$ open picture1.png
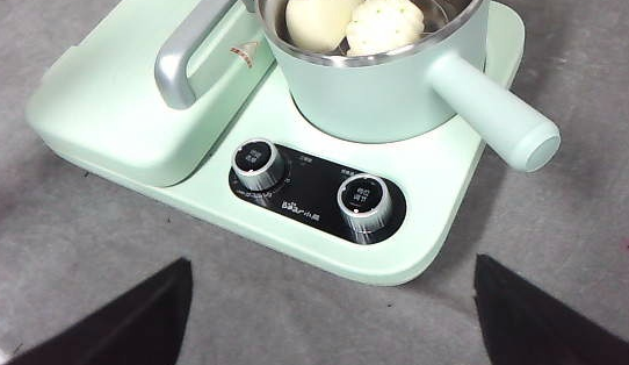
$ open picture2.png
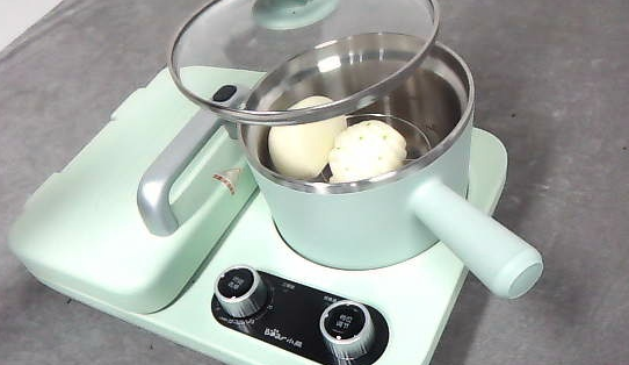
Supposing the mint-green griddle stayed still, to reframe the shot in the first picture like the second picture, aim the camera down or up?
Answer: Up.
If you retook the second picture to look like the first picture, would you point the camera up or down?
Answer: Down.
